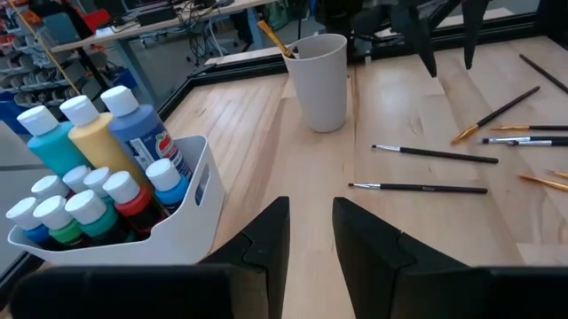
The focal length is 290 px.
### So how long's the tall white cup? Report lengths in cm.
13.2

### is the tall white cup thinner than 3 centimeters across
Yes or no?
no

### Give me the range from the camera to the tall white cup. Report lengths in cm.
35.0

